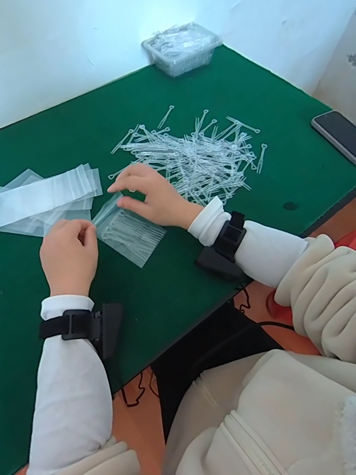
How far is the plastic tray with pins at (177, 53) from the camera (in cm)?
66.1
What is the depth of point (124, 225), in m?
0.421
